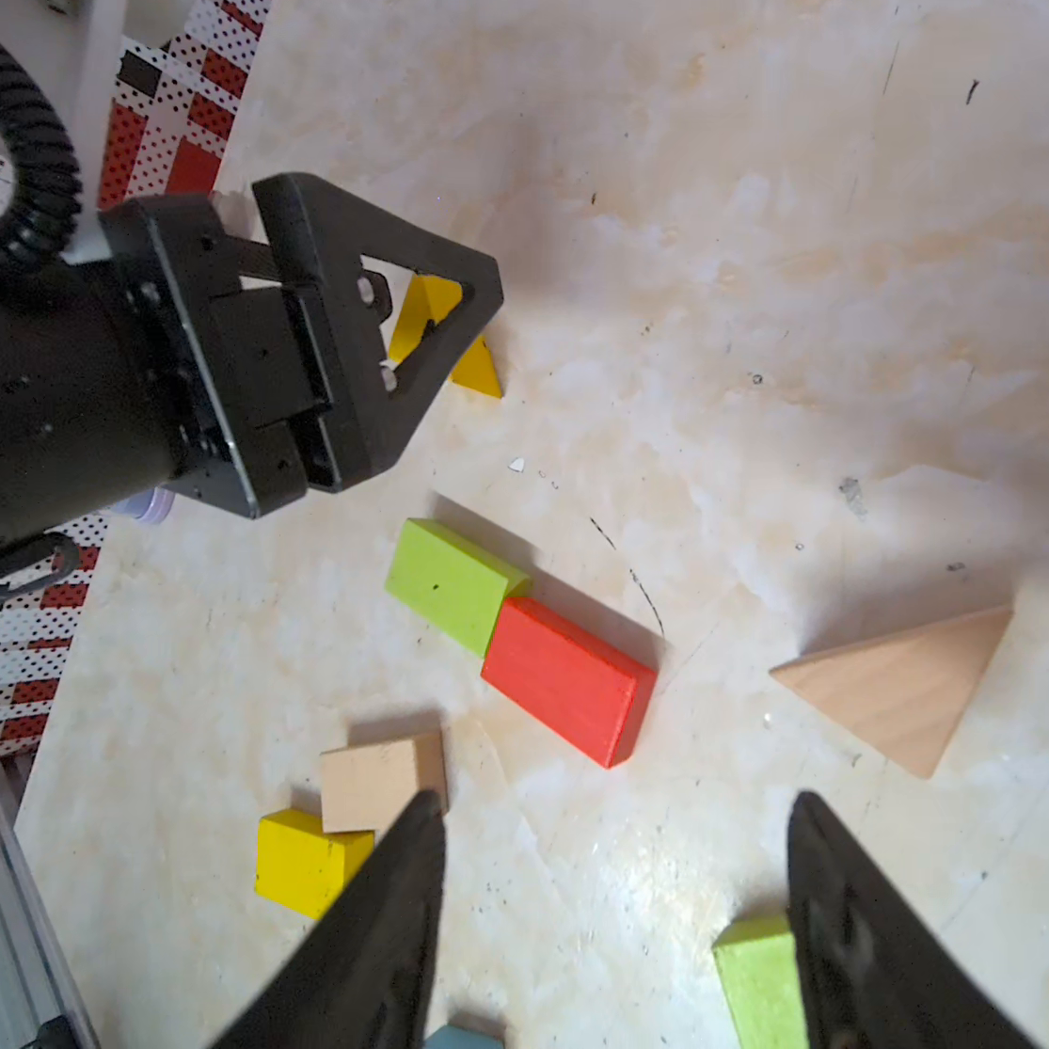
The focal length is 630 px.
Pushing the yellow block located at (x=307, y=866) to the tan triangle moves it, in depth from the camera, closer
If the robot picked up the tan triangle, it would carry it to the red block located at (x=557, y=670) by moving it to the left in the frame.
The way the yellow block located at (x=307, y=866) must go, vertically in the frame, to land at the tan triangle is up.
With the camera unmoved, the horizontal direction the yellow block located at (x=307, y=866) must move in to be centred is right.
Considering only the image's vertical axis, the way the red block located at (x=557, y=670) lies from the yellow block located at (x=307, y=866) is up.
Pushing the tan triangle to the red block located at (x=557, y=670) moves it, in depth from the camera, farther
